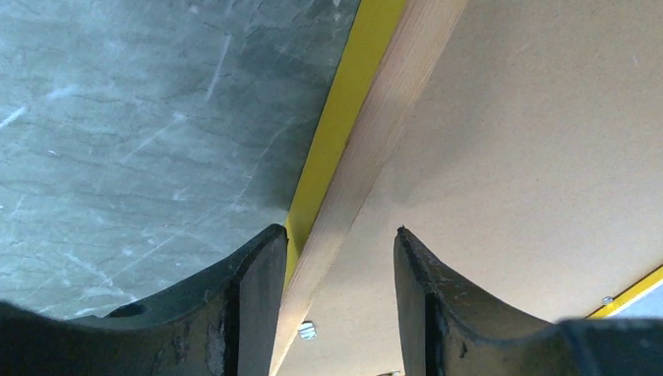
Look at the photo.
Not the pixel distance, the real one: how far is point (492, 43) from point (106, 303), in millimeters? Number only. 174
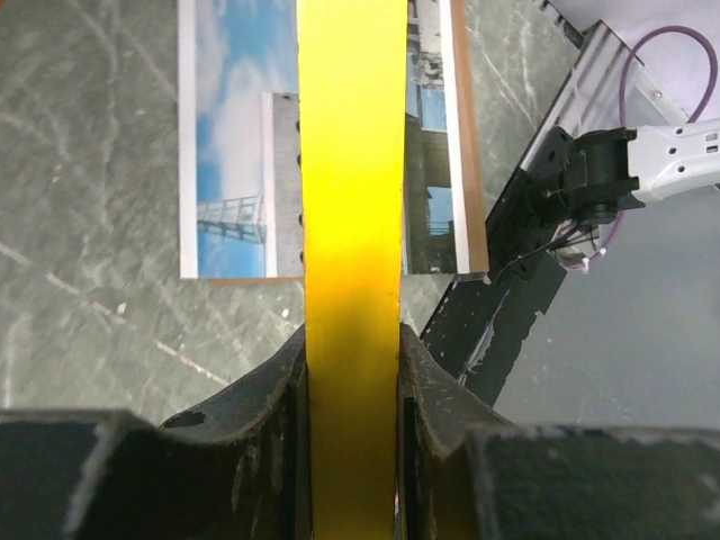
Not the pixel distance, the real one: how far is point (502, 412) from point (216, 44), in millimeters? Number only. 489
